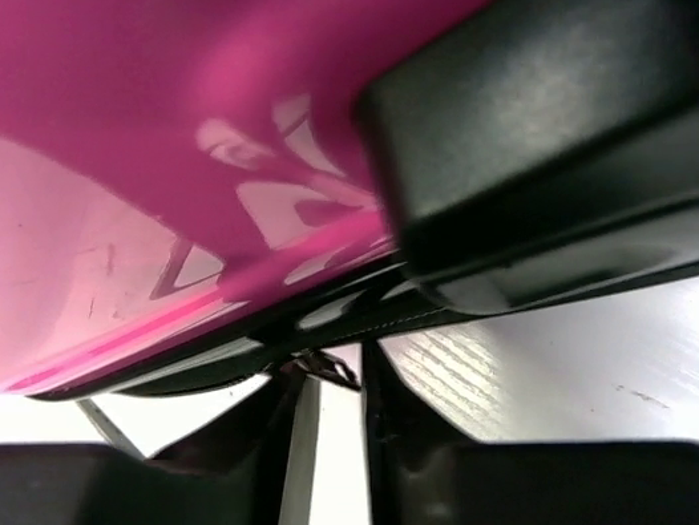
The estimated depth of the surface at 577,380 from the camera is 18.2 cm.
From the surface at 355,396 to the surface at 561,521 it is 20.5 cm.
The picture puts the surface at 48,472 at a depth of 3.2 cm.
